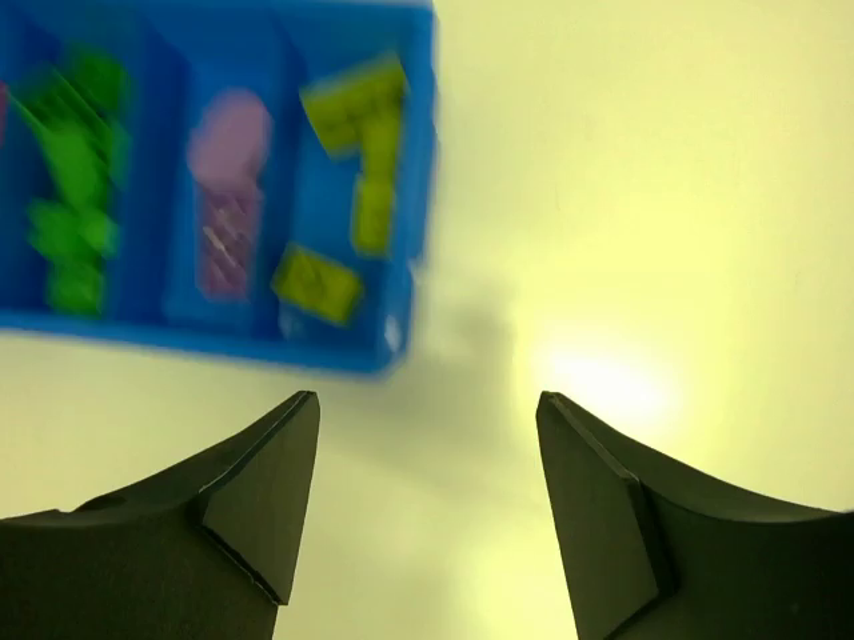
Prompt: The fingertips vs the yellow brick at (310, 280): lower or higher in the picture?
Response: lower

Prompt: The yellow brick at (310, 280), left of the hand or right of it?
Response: left

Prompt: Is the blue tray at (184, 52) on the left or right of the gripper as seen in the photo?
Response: left

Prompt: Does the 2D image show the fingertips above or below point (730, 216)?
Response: below

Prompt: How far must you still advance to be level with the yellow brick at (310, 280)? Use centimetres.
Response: around 15.9 centimetres

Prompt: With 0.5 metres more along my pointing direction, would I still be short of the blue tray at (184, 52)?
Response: no

